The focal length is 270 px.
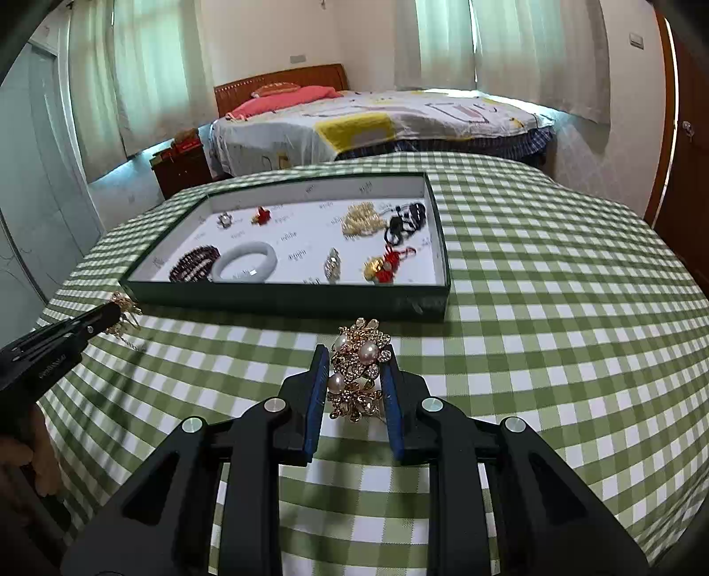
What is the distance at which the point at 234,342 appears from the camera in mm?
192

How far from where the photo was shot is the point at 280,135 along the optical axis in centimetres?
71.5

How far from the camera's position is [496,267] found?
0.726 feet

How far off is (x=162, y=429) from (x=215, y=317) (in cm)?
10.7

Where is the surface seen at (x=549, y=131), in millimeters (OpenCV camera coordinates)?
(1079, -852, 1041)

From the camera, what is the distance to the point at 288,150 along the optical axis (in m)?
0.705

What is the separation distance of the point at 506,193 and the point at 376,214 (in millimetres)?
208

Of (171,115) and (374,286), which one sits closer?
(374,286)

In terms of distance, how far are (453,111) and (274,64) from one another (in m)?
2.182

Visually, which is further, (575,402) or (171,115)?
(171,115)

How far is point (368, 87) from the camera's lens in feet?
7.137

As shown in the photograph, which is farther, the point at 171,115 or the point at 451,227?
the point at 171,115

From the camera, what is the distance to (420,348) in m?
0.172

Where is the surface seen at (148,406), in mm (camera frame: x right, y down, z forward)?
(-157, 92, 149)

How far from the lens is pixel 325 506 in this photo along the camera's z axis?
10.4 centimetres

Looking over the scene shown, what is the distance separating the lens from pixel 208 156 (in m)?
1.992

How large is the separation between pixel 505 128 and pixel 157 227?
4.176 ft
